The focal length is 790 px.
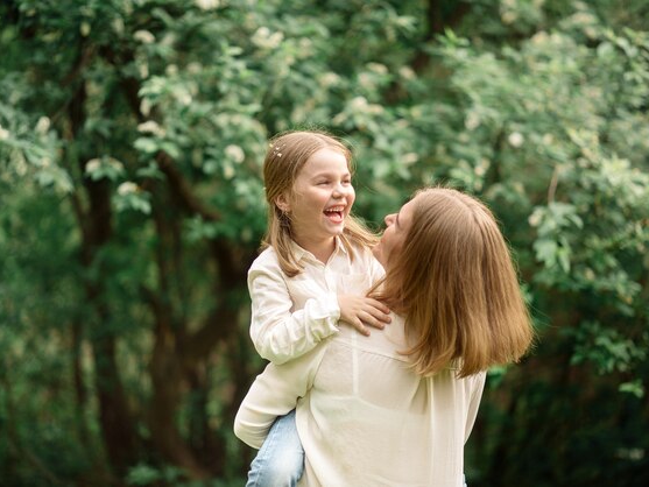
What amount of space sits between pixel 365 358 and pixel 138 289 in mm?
3486

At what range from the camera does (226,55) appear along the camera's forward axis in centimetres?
322

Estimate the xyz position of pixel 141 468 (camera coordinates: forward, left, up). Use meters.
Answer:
(4.56, 1.05, -1.30)

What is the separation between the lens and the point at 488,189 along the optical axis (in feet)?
12.1

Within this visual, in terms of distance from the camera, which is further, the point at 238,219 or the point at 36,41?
the point at 238,219

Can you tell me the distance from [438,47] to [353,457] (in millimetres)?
2693

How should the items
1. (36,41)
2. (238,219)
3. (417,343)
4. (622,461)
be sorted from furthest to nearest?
(622,461) → (238,219) → (36,41) → (417,343)

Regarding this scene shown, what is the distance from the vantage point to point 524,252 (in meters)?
3.79

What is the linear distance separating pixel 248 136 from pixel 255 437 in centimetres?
150

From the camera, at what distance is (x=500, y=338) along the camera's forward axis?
1908 mm

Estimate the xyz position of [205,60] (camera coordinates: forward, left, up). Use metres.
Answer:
(3.48, 0.52, 0.80)

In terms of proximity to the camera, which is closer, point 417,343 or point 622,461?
point 417,343

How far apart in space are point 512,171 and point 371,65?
0.85 metres

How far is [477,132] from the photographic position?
360 cm

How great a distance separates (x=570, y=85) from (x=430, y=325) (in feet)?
6.86

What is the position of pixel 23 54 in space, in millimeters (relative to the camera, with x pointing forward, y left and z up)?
(3417, 1294, 815)

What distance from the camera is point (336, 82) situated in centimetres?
355

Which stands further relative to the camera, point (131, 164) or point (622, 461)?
point (622, 461)

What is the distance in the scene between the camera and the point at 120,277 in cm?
480

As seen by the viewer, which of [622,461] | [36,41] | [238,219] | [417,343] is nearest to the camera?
[417,343]

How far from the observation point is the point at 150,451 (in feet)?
17.5

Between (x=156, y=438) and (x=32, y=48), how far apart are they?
2.81 metres

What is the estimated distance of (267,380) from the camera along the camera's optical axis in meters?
2.05
